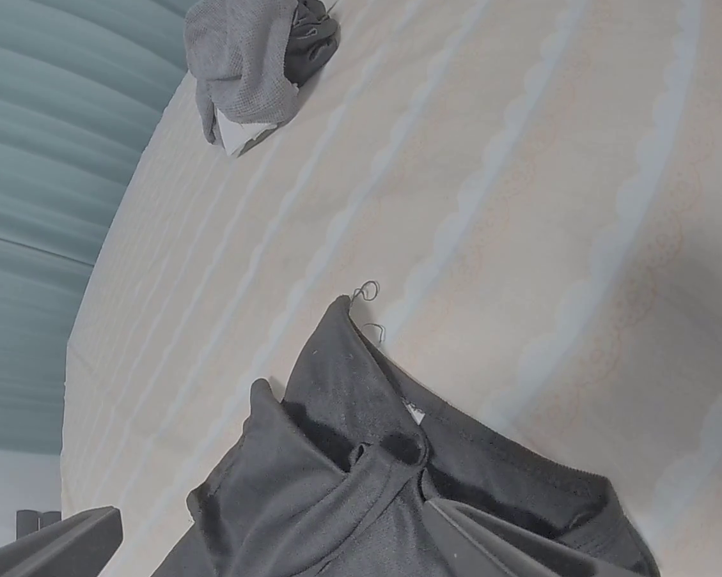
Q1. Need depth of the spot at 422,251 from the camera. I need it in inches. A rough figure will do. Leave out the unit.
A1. 8

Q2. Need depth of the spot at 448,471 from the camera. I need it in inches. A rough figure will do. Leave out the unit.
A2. 5

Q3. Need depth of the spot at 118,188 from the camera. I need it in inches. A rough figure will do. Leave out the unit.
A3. 47

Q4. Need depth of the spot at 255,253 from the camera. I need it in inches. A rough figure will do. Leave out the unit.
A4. 12

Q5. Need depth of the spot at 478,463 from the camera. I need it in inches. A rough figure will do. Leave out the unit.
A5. 5

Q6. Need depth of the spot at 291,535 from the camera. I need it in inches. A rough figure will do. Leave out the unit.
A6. 6

